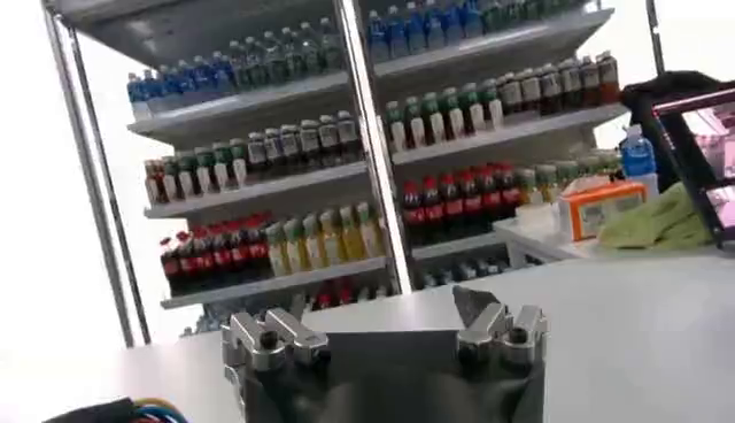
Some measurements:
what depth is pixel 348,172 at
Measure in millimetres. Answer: 1434
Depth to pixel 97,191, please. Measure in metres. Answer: 2.115
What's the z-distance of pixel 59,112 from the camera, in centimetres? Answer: 212.6
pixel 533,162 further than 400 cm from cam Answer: No
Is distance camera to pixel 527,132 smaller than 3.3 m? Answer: Yes
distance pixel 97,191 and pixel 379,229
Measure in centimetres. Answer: 173.0
